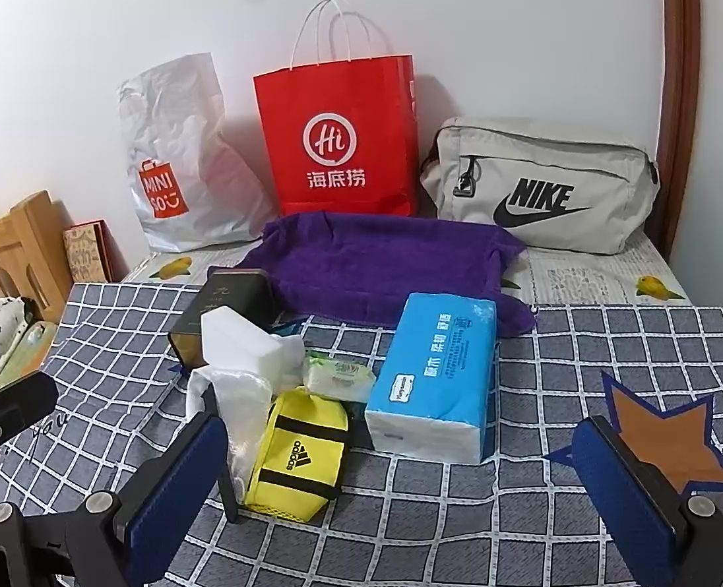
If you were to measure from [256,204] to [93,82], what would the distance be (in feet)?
1.79

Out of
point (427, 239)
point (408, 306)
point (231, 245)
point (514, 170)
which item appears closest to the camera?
point (408, 306)

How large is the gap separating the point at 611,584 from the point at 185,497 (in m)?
0.28

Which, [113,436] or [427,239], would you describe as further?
[427,239]

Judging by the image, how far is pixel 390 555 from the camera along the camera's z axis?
0.24 m

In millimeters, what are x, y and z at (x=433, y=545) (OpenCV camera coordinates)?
(46, 174, 238)

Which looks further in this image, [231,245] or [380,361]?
[231,245]

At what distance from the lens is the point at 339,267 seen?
0.56 m

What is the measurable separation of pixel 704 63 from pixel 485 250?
54.2cm

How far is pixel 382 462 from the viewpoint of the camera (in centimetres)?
30.9

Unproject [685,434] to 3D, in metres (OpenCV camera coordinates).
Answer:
(0.287, 0.127, 0.262)

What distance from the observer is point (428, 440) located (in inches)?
11.48

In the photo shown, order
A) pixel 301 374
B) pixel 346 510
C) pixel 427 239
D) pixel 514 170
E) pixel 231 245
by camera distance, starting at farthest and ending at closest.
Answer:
pixel 231 245 → pixel 427 239 → pixel 514 170 → pixel 301 374 → pixel 346 510

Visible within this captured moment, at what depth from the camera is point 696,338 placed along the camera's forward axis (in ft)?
1.12

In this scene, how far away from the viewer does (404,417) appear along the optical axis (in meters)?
0.28

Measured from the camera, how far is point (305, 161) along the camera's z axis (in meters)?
0.62

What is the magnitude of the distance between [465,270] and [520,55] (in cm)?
39.9

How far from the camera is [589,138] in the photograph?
0.50 metres

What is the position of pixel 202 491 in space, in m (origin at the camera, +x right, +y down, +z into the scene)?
(-0.042, 0.050, 0.090)

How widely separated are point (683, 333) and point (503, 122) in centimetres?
38.9

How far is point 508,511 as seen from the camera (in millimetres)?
239

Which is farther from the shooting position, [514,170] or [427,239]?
[427,239]

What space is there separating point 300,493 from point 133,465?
0.560 ft
